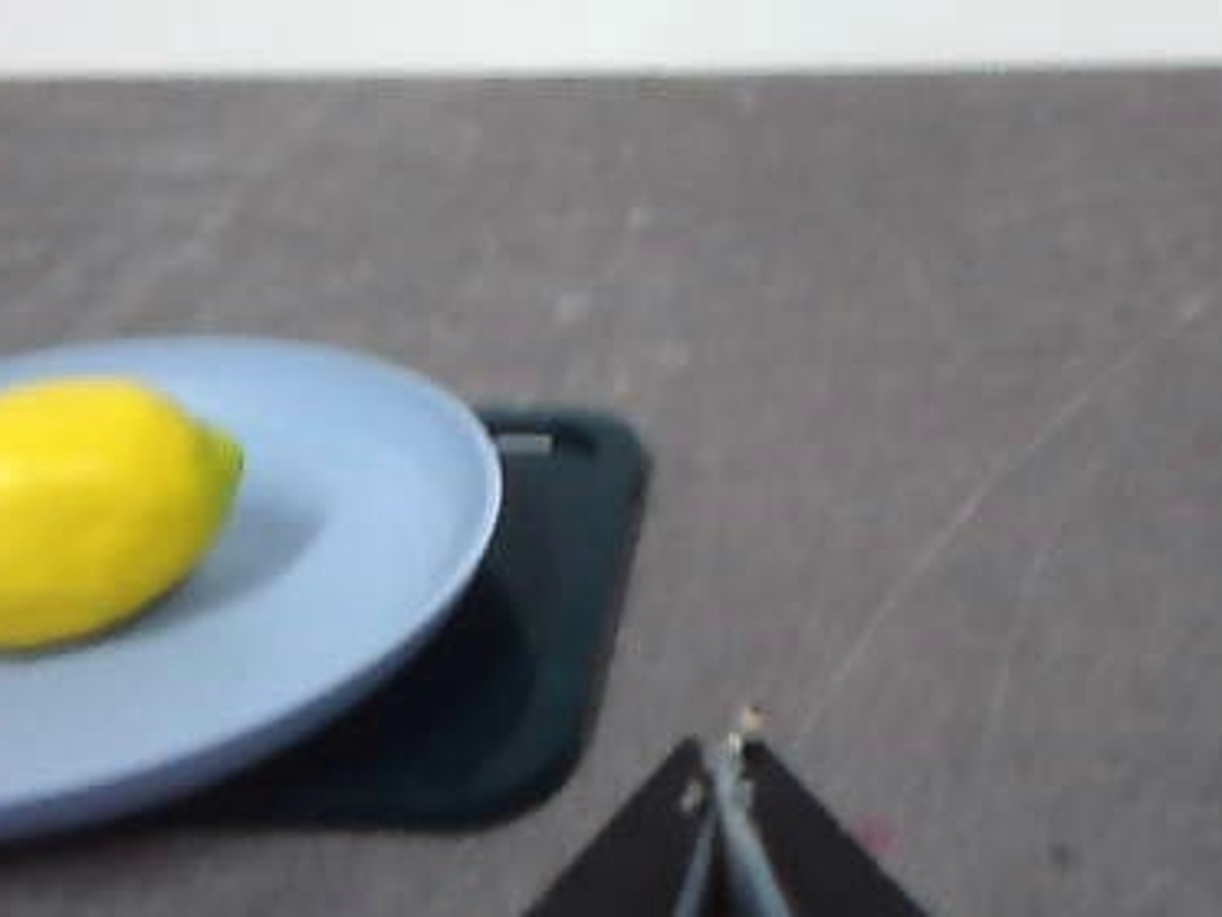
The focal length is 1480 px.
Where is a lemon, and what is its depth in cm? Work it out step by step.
Position in the image: (47, 511)
Opposite edges: (22, 385), (84, 634)
Size in pixels = √((84 − 22)² + (634 − 385)²) = 257 px
Actual size ≈ 5.7 cm
Depth = focal length × actual size ÷ size in pixels = 1480 × 5.7 ÷ 257 = 32.8 cm
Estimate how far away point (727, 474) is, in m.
0.41
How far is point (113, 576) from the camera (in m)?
0.32
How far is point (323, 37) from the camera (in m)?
0.75
